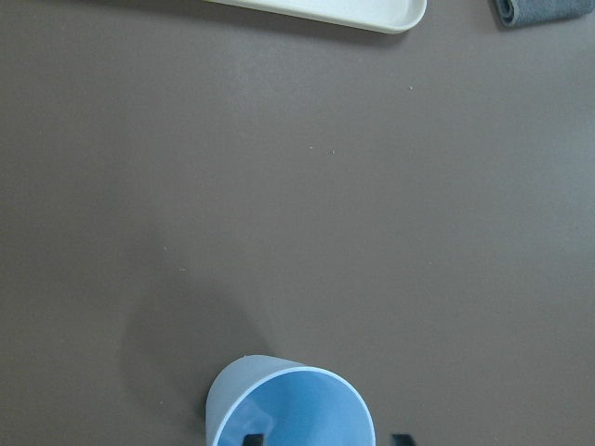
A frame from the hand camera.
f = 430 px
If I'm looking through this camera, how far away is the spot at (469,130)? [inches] ~13.9 in
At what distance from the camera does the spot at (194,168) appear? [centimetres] ~26.9 cm
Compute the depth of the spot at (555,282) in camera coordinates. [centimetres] ~37.0 cm
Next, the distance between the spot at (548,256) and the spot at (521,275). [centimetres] ~3.6 cm
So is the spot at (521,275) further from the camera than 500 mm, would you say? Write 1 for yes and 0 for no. 0
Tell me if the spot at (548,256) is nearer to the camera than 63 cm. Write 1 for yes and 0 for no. 1
